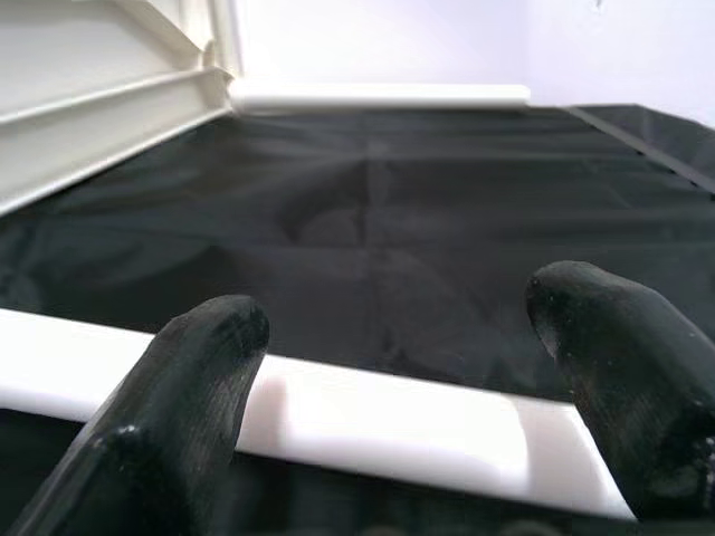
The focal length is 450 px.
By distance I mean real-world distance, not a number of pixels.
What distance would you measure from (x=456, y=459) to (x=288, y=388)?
51mm

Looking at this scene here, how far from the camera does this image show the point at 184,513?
6.3 centimetres

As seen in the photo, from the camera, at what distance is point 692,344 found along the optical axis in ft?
0.205

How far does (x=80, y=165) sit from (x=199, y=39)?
0.202m

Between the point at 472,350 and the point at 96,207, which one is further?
the point at 96,207

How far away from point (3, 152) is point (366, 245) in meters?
0.233

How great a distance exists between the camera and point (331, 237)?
0.298 m

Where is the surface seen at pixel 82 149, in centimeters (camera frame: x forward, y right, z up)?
(33.3, -20.4, 8.3)

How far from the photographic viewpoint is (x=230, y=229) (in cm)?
29.6

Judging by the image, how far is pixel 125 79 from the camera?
0.373 metres

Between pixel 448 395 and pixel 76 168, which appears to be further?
pixel 76 168

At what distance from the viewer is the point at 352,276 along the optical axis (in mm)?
256

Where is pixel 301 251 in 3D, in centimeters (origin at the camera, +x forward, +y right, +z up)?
(27.8, -3.5, 0.6)

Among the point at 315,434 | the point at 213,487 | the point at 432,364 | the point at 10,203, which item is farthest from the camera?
the point at 10,203

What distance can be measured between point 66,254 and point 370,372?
0.629ft

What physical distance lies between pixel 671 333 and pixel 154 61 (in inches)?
17.69

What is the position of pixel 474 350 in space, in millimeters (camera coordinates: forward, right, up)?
(204, 52, -40)

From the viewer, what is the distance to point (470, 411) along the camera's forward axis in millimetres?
129

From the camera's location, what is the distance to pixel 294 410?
130 mm

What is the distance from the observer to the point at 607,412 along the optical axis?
0.073m

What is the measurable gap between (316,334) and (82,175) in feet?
0.799

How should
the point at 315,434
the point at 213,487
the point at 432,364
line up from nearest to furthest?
the point at 213,487, the point at 315,434, the point at 432,364

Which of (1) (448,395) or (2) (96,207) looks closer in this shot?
(1) (448,395)
